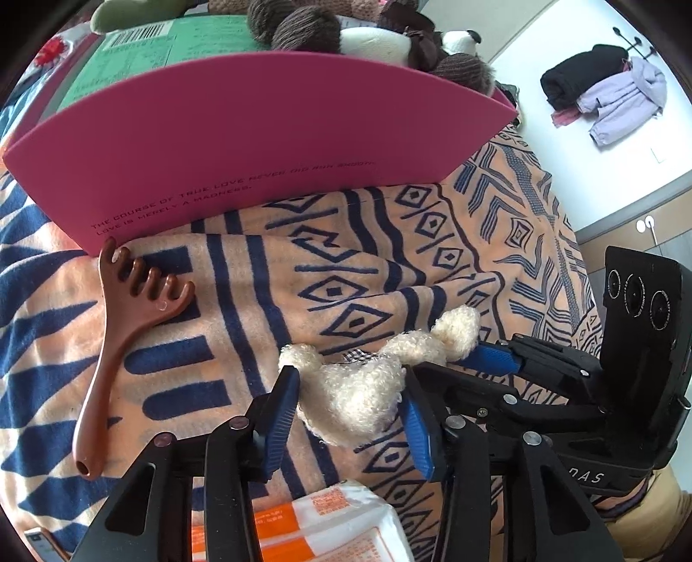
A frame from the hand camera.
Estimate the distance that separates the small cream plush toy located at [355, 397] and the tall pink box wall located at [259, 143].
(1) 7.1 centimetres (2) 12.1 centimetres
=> 2
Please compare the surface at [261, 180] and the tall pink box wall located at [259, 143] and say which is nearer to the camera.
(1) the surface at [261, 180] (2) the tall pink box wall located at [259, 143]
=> 2
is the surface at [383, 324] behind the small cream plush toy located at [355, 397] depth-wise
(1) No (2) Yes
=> 2
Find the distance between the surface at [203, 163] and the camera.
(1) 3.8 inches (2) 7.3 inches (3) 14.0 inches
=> 1
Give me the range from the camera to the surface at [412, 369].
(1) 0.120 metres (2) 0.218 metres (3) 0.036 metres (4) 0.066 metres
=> 1
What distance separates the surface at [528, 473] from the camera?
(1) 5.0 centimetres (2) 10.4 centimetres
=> 1
